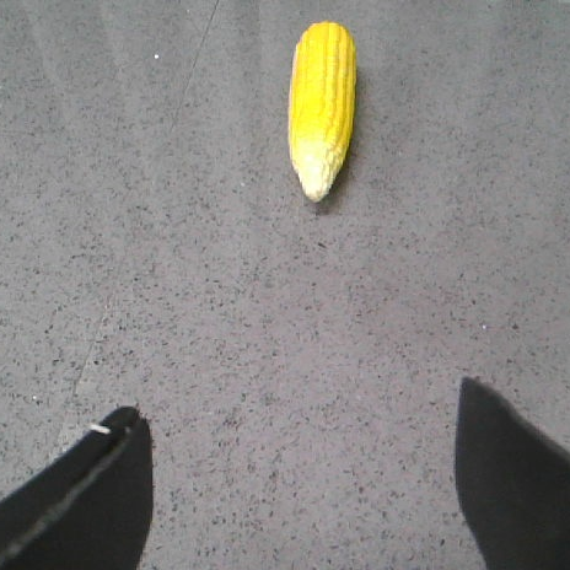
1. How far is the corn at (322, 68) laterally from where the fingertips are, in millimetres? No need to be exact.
14 right
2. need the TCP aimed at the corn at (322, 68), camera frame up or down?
up
